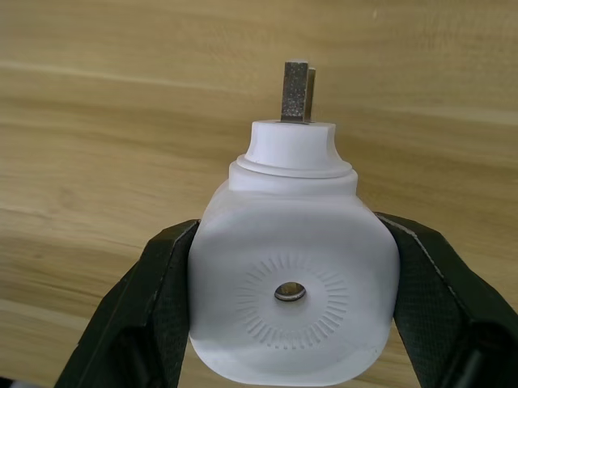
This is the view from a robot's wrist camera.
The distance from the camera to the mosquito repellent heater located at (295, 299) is 8.5 centimeters.
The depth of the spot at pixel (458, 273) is 6.5 centimeters.
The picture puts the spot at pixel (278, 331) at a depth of 8.4 centimeters.
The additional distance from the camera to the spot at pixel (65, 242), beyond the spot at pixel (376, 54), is 4.4 centimeters.
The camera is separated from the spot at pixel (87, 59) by 15.4 centimeters.
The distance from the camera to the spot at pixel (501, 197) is 13.6 centimeters.
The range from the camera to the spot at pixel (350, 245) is 7.8 centimeters.
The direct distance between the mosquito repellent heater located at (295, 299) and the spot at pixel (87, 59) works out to 15.1 centimeters.
